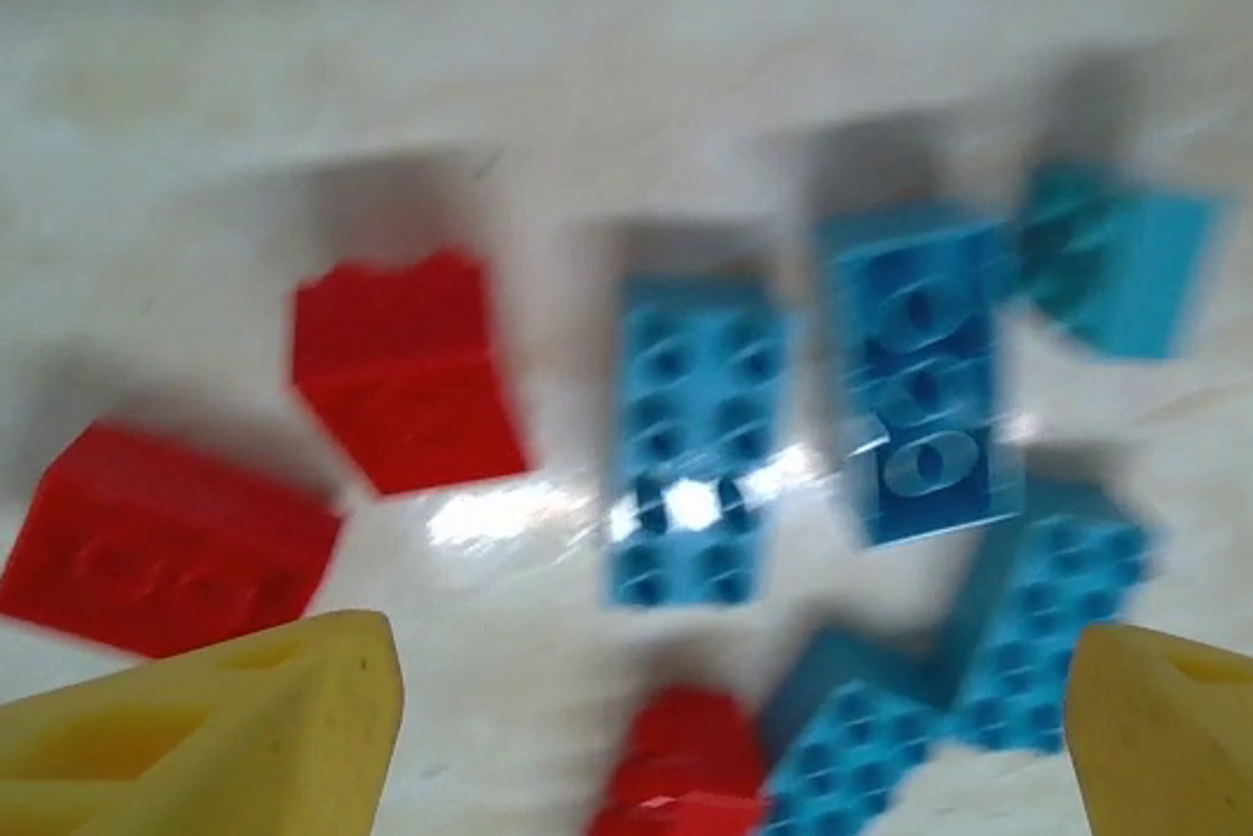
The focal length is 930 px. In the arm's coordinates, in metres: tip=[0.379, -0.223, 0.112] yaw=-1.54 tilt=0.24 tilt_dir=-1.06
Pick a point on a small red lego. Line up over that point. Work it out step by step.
Small red lego: pixel (685, 799)
Where the gripper would land: (643, 378)
Gap right in the image: about 0.005 m
Gap up in the image: about -0.092 m
Image right, in the arm's axes = (cos(yaw), sin(yaw)) = (cos(-1.54), sin(-1.54)) = (0.031, -1.000)
Image up, in the arm's axes = (-sin(yaw), cos(yaw)) = (1.000, 0.031)
Move = gap right * image right + gap up * image up = 0.005 * (0.031, -1.000) + (-0.092) * (1.000, 0.031) = (-0.092, -0.008) m
New position = tip + move = (0.379, -0.223) + (-0.092, -0.008) = (0.287, -0.231) m
Distance to move = sqrt((-0.092)^2 + (-0.008)^2) = 0.092 m
Already lined up (within 0.02 m)? 0.092 >= 0.02, so no
